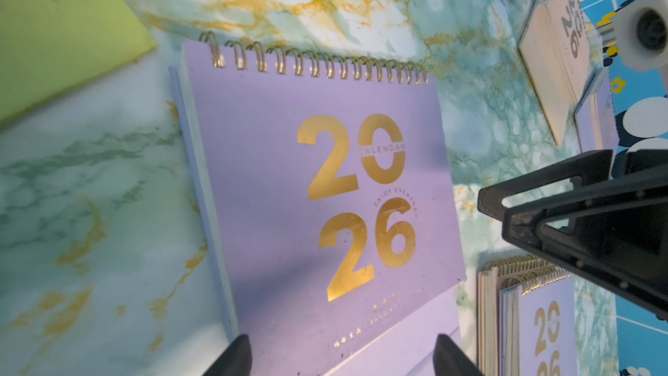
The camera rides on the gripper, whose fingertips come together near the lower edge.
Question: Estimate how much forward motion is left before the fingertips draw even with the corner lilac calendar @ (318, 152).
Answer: 62 mm

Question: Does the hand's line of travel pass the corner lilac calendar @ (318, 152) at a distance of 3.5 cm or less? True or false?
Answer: false

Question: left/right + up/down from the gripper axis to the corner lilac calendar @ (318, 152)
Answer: left: 9 mm / up: 49 mm

